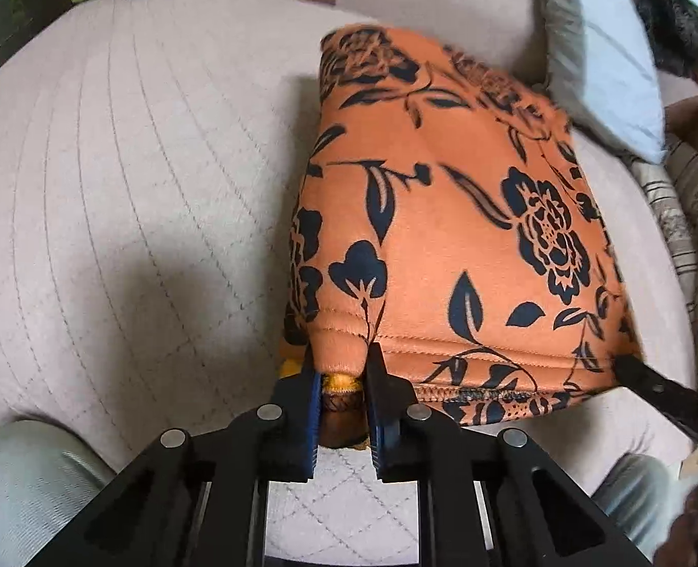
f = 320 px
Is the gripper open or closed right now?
Closed on the fabric
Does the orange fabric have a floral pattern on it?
Yes, it has dark flowers and leaves printed on it.
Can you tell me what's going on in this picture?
A black gripper is pinching the edge of a folded orange fabric item with dark flowers, which lies on a pale quilted surface.
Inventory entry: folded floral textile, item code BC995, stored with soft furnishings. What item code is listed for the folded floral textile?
BC995
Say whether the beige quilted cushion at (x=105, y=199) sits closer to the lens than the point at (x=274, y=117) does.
yes
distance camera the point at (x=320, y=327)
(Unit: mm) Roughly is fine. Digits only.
111
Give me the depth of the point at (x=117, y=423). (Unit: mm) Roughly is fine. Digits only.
121
